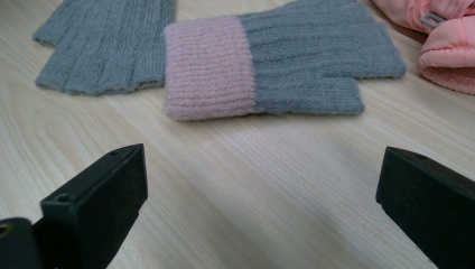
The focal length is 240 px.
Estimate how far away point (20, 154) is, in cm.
14.8
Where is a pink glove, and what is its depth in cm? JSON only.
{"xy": [446, 64], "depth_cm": 13.5}
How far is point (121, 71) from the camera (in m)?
0.17
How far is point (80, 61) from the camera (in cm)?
17.3
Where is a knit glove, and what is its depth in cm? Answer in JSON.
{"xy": [275, 62], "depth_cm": 15.7}
